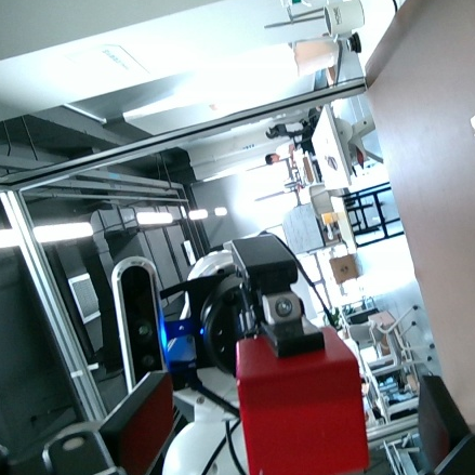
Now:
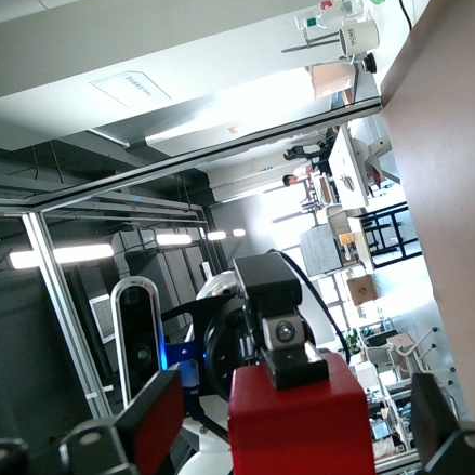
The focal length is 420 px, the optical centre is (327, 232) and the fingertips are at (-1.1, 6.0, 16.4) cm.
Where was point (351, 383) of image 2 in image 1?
[344, 352]
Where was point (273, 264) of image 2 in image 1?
[270, 246]
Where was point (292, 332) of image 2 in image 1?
[290, 308]
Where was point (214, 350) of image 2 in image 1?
[212, 325]
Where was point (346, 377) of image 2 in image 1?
[340, 346]
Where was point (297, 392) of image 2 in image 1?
[296, 359]
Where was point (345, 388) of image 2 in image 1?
[339, 356]
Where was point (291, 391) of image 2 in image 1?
[291, 358]
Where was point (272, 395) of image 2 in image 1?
[274, 362]
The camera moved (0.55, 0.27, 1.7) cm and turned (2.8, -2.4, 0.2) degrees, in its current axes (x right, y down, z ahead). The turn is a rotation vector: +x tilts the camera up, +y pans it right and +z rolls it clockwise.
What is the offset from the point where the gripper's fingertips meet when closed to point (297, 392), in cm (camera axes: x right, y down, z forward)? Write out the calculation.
Same point in image 1: (296, 359)
Lens distortion: small
Corrected for the turn = (296, 359) rotated by (-2.8, 2.4, -0.2) degrees = (314, 382)
Disparity in x = 314 − 297 = 17 px
Pixels from centre = 314 − 327 = -13 px
Depth = (focal length × move right − pixels from centre × move ahead) / disparity = (420 × 0.55 − (-13) × 1.7) / 17 = (231 − (-22.1)) / 17 = 253.1 / 17 = 14.9 cm
Right of the camera = (x − centre x) × depth / focal length = (297 − 327) × 14.9 / 420 = -1.1 cm
Down from the camera = (y − centre y) × depth / focal length = (392 − 232) × 14.9 / 420 = 5.7 cm
From the fingertips = (right, down, depth) − fingertips = (-1.1, 5.7, 14.9) − (-1.1, 6.0, 16.4) = (0.0, -0.3, -1.5) cm
Between the fingers? yes
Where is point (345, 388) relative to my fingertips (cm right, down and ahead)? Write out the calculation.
Same point in image 1: (339, 356)
Lens distortion: small
Corrected for the turn = (339, 356) rotated by (-2.8, 2.4, -0.2) degrees = (357, 379)
Disparity in x = 357 − 345 = 12 px
Pixels from centre = 357 − 327 = 30 px
Depth = (focal length × move right − pixels from centre × move ahead) / disparity = (420 × 0.55 − 30 × 1.7) / 12 = (231 − 51) / 12 = 180 / 12 = 15.0 cm
Right of the camera = (x − centre x) × depth / focal length = (345 − 327) × 15.0 / 420 = 0.6 cm
Down from the camera = (y − centre y) × depth / focal length = (388 − 232) × 15.0 / 420 = 5.6 cm
From the fingertips = (right, down, depth) − fingertips = (0.6, 5.6, 15.0) − (-1.1, 6.0, 16.4) = (1.7, -0.4, -1.4) cm
Between the fingers? yes
